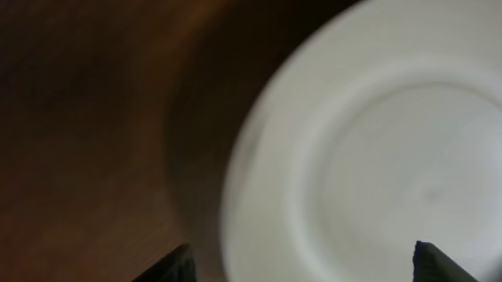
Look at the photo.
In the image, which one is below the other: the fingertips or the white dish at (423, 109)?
The fingertips.
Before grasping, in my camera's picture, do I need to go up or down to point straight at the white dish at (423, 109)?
Up.
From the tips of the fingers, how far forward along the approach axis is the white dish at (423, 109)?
94 mm.
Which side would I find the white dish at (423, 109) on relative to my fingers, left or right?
Right.
